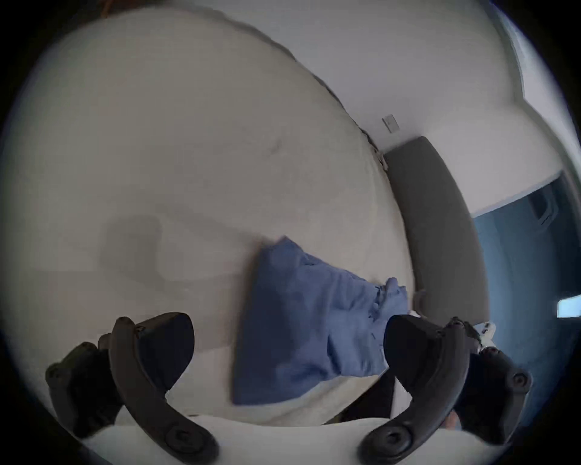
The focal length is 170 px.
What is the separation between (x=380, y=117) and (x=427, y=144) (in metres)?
0.466

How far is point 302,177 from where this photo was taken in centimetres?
26.8

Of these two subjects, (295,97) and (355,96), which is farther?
(355,96)

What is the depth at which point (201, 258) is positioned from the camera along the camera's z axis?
12.4 centimetres

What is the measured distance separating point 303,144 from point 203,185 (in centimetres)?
23.3

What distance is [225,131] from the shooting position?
180 mm

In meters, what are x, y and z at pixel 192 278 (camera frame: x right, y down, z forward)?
(-0.074, 0.035, 0.114)

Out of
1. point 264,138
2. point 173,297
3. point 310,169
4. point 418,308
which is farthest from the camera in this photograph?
point 418,308

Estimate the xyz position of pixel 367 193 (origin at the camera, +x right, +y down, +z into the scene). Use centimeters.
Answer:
(26.4, -13.6, 54.4)

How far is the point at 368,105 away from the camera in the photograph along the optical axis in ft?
3.241

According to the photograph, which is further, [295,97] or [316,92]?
[316,92]

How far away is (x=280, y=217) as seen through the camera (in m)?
0.205

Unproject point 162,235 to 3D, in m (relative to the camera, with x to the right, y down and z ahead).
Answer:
(-0.096, 0.002, 0.106)

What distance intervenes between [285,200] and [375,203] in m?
0.494

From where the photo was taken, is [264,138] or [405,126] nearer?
[264,138]

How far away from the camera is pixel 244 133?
0.660 ft

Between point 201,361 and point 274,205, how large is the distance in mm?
177

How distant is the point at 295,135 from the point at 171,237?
28.5 centimetres

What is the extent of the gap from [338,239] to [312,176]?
121 millimetres

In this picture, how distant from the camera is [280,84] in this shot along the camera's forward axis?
347mm

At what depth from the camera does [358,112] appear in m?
1.058

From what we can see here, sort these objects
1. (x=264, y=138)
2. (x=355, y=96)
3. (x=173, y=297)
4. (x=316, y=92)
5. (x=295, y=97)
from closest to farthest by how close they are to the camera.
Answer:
1. (x=173, y=297)
2. (x=264, y=138)
3. (x=295, y=97)
4. (x=316, y=92)
5. (x=355, y=96)

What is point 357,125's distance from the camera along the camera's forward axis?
1.118m
